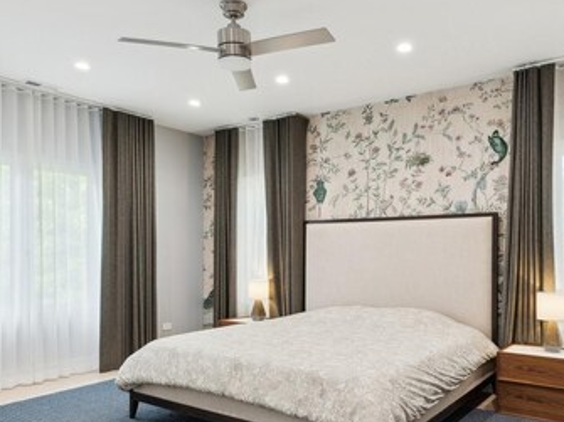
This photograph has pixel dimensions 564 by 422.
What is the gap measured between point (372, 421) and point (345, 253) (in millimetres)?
2644

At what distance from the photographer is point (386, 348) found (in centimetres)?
302

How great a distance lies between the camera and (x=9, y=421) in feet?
11.8

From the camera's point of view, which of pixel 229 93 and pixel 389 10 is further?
pixel 229 93

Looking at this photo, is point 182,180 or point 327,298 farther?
point 182,180

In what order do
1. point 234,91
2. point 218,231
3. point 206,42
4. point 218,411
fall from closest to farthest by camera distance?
1. point 218,411
2. point 206,42
3. point 234,91
4. point 218,231

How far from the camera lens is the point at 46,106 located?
5.02 metres

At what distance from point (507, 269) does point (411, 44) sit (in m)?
1.96

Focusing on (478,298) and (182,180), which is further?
(182,180)

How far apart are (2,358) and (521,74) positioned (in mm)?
5145

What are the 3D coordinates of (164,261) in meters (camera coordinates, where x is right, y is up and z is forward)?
(-1.40, -0.63, 5.99)

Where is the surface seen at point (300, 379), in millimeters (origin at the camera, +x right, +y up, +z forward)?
(108, -936, 2622)

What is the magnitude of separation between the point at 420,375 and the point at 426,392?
104mm

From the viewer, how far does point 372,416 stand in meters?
2.29

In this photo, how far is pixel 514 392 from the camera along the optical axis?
338cm

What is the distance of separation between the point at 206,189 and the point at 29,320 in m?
2.61

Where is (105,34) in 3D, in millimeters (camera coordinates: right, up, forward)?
(-1215, 1214, 3632)

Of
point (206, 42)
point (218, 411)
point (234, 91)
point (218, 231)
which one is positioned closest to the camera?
point (218, 411)

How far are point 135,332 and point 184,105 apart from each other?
251cm

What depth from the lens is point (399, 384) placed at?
2.52 meters

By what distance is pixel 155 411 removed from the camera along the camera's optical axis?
3.75 metres

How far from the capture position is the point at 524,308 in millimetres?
3760

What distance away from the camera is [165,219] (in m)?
6.05
